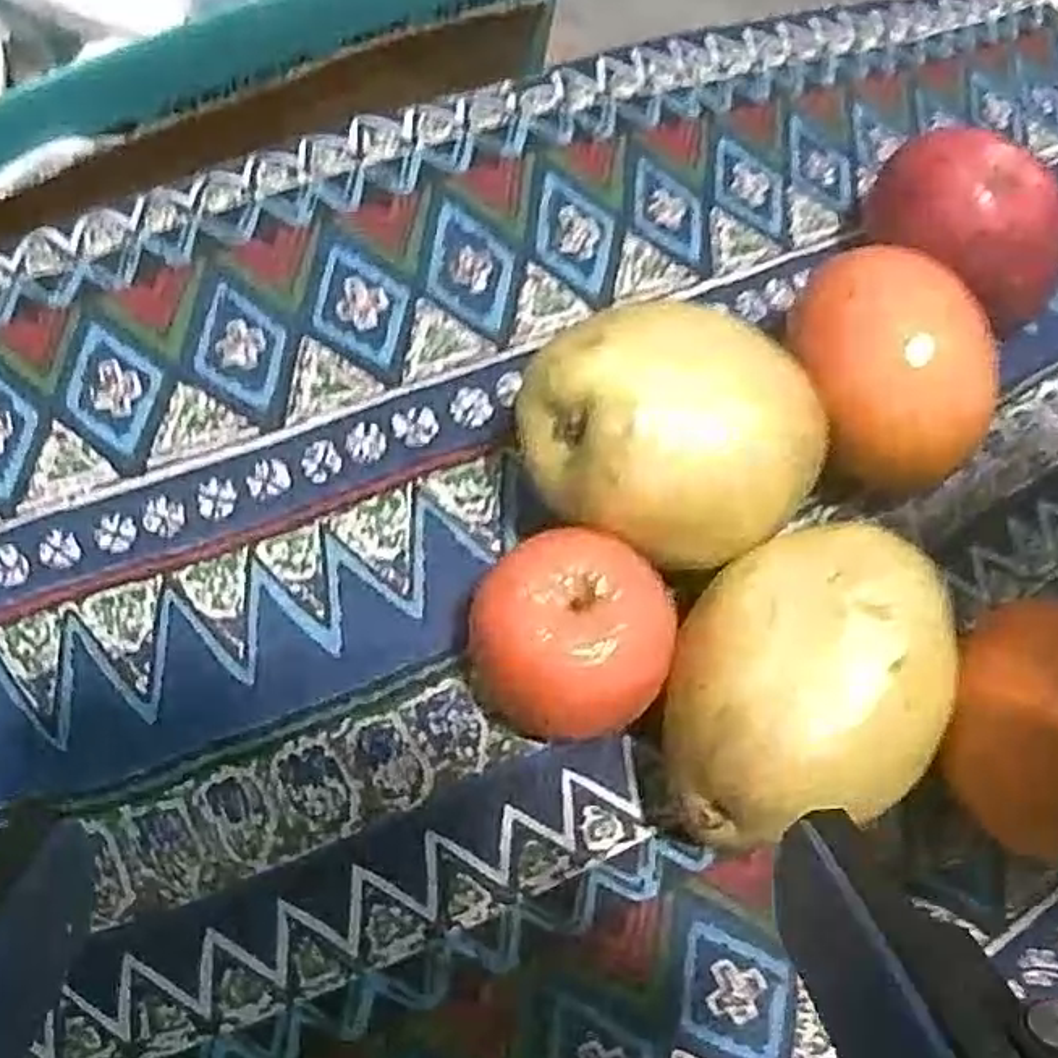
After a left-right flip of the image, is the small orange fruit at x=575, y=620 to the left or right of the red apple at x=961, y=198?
right
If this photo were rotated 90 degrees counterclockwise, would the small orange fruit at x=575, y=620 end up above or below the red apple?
below
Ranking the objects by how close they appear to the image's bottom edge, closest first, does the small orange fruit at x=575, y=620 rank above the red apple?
yes
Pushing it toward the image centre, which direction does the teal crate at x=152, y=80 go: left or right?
right
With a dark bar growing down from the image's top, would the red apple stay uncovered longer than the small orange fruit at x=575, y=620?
no
